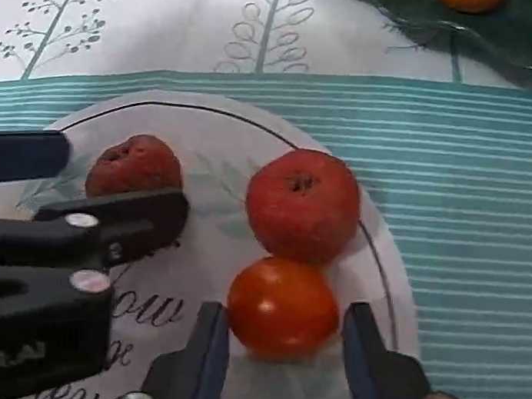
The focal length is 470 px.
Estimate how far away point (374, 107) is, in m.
0.171
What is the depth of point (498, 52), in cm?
14.3
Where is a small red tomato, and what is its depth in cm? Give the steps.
Position in the image: (283, 308)
Edge pixels: (263, 258), (300, 360)
Apparent size = sqrt((300 - 263)^2 + (360 - 258)^2) = 109 px
Physical size ≈ 2.9 cm
Depth = focal length * physical size / apparent size = 470 * 2.9 / 109 = 12.5 cm
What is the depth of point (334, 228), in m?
0.127
